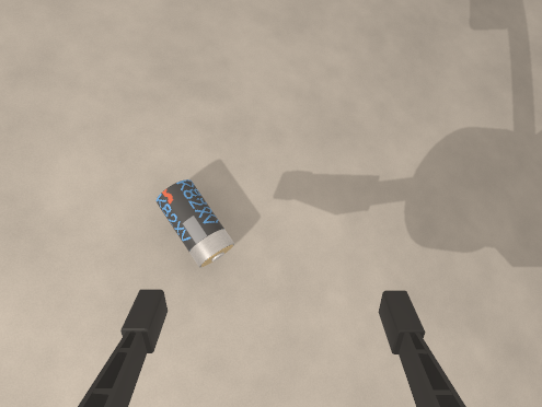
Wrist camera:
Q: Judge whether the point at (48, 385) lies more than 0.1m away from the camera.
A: yep
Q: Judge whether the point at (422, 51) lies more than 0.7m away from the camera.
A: nope
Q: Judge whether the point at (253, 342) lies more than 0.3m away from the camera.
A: nope
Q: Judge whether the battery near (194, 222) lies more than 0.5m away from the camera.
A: nope
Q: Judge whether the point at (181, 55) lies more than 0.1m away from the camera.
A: yep
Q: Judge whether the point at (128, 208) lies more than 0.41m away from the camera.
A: nope
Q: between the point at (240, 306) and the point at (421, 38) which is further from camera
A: the point at (421, 38)
